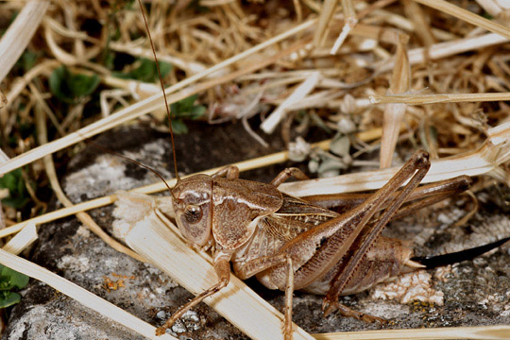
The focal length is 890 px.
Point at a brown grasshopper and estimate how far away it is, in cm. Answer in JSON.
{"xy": [301, 228], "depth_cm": 8.3}
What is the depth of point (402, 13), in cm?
10.9
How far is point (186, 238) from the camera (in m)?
0.082
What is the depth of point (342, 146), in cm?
9.7
